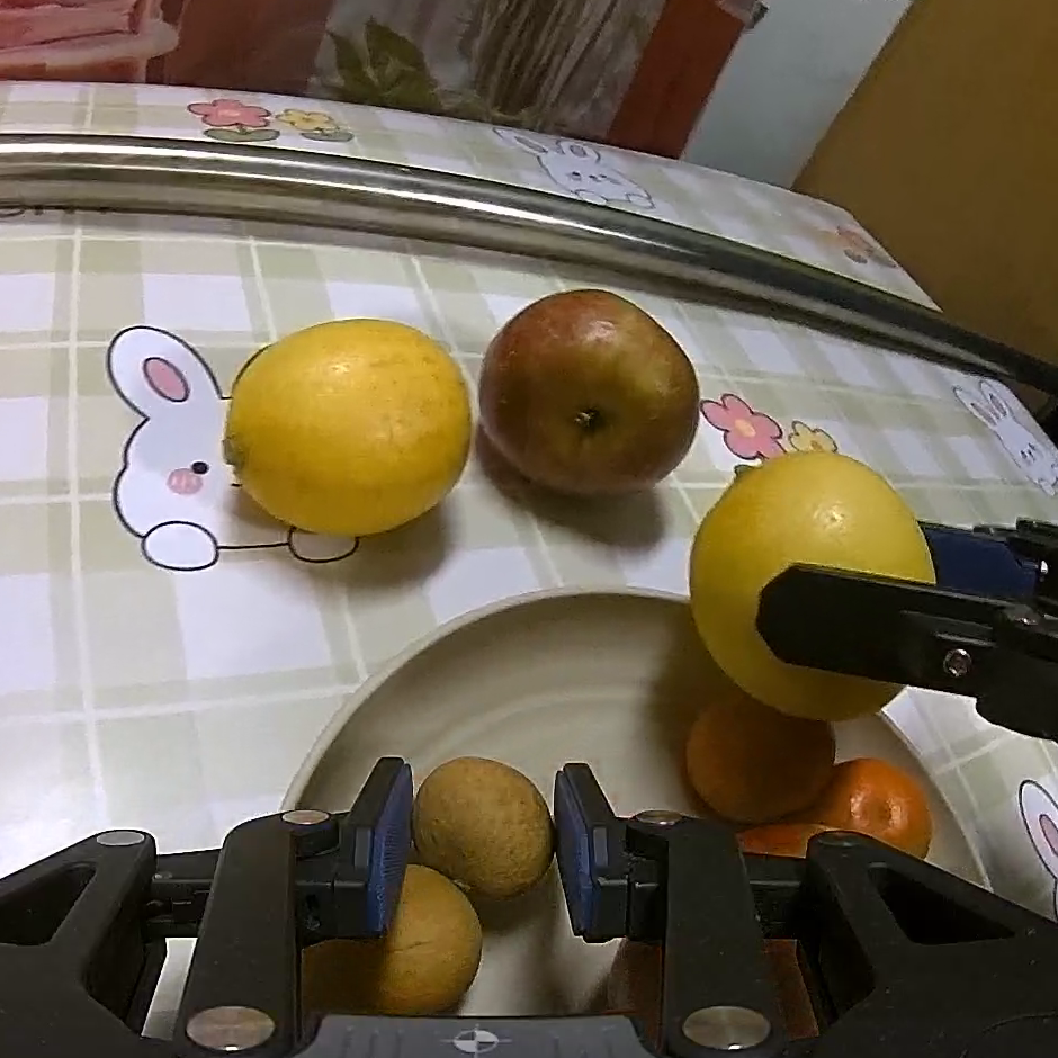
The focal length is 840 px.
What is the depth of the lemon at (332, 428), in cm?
20.5
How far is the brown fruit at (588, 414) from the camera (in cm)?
25.0
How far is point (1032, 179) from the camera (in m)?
0.53
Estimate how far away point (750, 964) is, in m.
0.07
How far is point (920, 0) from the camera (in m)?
0.50
